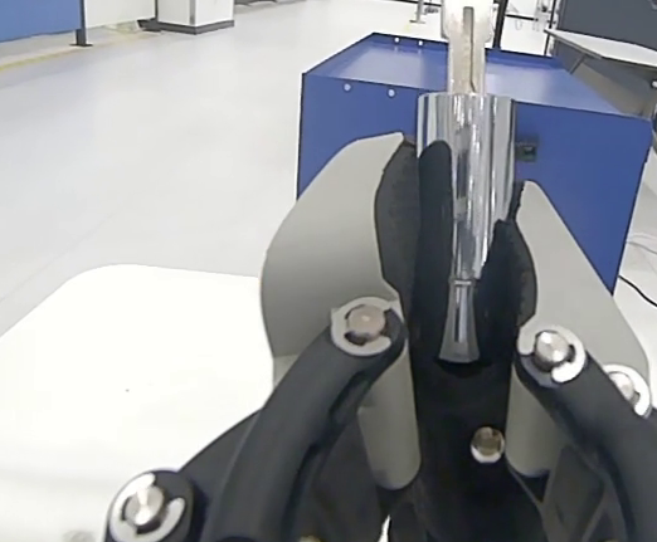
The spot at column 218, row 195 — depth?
Roughly 256.9cm.
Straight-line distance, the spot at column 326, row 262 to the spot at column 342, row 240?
Roughly 0.4cm.
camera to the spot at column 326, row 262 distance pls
Roughly 9.7cm.
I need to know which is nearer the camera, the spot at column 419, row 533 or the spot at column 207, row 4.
The spot at column 419, row 533.
